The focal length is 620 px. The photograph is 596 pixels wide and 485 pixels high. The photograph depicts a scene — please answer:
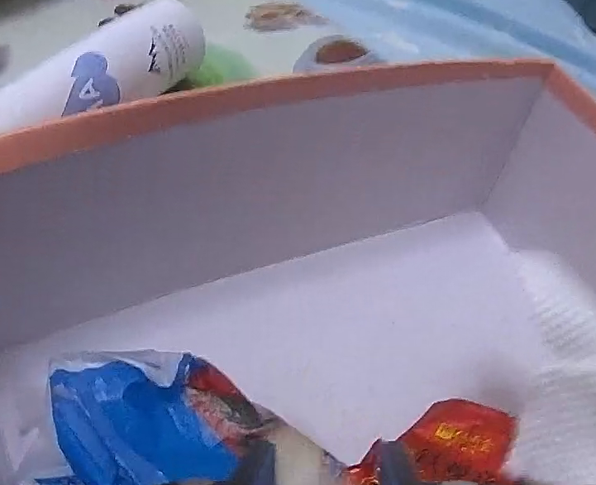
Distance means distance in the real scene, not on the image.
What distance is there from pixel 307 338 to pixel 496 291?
4.63 inches

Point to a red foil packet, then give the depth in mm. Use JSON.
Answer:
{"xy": [462, 439], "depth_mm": 249}

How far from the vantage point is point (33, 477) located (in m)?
0.223

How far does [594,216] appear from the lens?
299 millimetres

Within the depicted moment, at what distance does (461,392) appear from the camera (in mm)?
295

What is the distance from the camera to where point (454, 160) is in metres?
0.326

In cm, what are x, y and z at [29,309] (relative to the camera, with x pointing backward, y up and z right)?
(-25.2, -2.7, -11.7)

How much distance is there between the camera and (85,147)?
20.9cm

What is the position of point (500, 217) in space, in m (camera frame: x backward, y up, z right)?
(-0.364, 0.017, 0.123)

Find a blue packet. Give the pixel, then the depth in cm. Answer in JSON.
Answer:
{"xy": [131, 422], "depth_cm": 20.1}

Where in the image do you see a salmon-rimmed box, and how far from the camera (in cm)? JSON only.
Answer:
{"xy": [231, 103], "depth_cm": 23.3}

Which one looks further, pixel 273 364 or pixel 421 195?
pixel 421 195

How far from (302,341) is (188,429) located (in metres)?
0.094

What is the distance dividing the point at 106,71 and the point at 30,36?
0.446 feet

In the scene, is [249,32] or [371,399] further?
[249,32]

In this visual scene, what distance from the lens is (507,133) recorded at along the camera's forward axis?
32.7 centimetres

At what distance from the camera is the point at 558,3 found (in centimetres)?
66.6

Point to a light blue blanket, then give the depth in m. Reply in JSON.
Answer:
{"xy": [495, 8], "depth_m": 0.577}

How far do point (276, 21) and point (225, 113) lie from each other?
0.279m

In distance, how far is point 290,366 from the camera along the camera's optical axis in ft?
0.945

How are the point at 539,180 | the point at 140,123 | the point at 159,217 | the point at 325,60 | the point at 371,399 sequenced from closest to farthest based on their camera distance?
the point at 140,123
the point at 159,217
the point at 371,399
the point at 539,180
the point at 325,60
